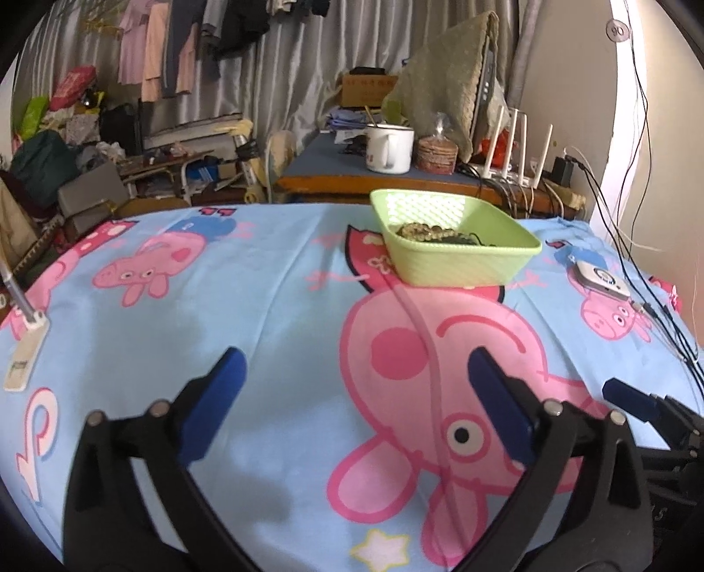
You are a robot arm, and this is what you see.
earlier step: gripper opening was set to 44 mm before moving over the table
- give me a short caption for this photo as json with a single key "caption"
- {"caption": "robot grippers over a cartoon-print tablecloth in a cluttered room"}
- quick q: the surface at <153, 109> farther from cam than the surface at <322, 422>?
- yes
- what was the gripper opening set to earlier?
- it was set to 44 mm.
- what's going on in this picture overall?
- a pair of dark gripper fingers reaches over a table covered in a blue cloth with pink cartoon pigs, with a cluttered room, hanging clothes and a grey curtain behind it.
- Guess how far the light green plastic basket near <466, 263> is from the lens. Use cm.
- 22.9 cm from the camera.
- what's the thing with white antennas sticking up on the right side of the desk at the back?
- a wifi router
